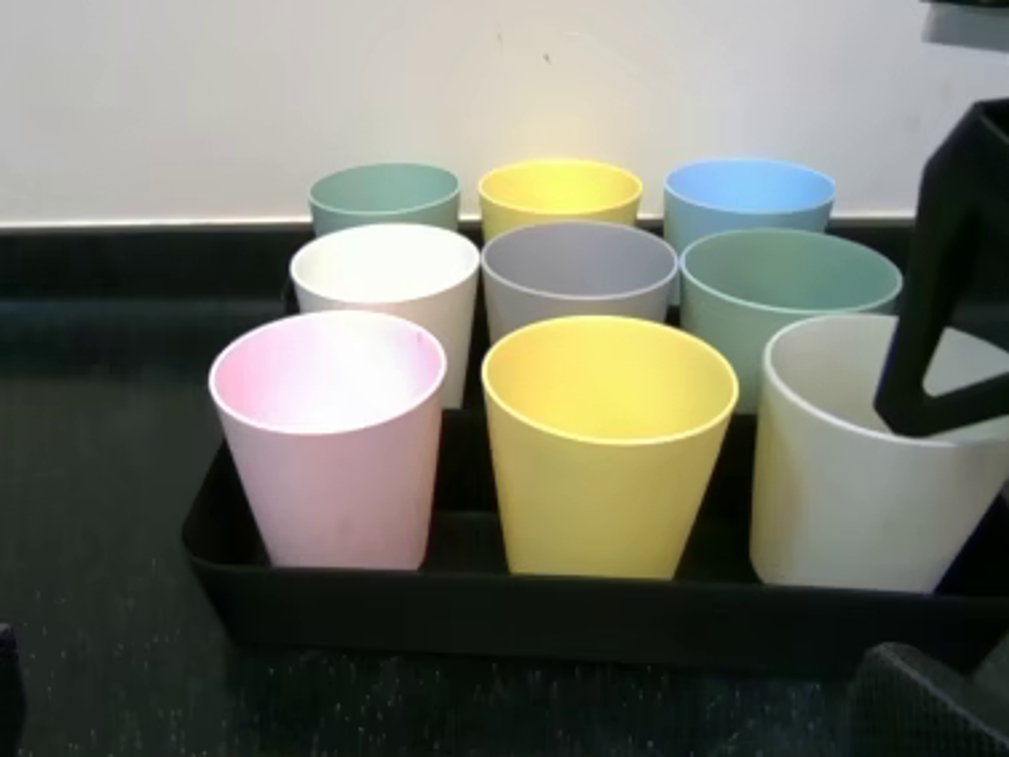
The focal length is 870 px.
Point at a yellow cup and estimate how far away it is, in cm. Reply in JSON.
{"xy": [608, 445], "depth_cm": 22.7}
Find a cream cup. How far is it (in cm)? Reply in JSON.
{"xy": [863, 474], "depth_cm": 23.7}
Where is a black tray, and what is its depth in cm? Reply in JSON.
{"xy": [622, 629], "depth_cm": 26.3}
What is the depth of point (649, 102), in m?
0.43
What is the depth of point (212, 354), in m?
0.47
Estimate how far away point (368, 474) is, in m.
0.26
